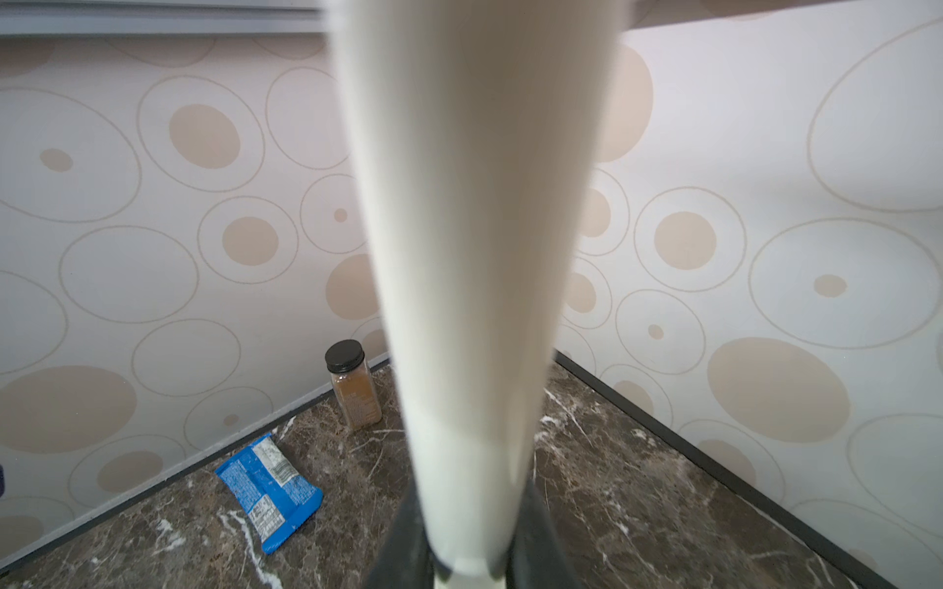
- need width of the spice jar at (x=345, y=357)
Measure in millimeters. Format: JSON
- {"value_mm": 44}
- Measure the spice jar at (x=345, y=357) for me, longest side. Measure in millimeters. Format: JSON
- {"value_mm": 109}
